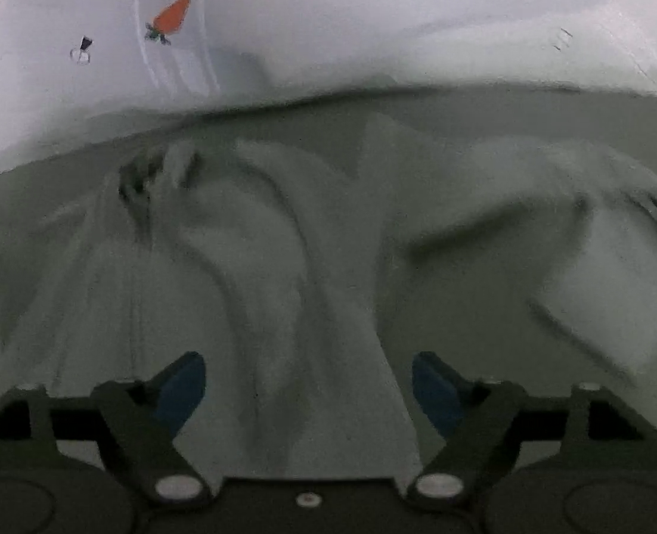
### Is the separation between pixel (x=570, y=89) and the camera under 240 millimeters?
No.

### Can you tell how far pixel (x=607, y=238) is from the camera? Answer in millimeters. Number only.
302

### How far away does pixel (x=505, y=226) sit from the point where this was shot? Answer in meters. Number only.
0.330

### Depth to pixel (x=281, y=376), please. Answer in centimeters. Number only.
28.1

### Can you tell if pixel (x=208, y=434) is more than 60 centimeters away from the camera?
No.

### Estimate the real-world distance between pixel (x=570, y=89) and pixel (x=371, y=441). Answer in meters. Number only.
0.442

